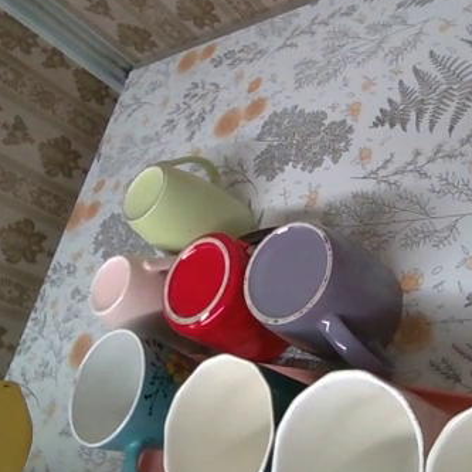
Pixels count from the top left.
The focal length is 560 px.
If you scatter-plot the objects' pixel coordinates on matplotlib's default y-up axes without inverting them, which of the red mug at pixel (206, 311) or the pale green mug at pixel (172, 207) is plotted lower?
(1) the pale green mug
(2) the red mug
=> (1) the pale green mug
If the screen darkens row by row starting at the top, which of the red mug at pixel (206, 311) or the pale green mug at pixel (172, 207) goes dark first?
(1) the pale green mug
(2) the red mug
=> (1) the pale green mug
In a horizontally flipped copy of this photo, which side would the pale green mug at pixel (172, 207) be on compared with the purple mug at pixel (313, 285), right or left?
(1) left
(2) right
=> (2) right
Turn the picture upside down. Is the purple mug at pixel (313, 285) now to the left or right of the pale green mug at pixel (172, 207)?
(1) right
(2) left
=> (2) left
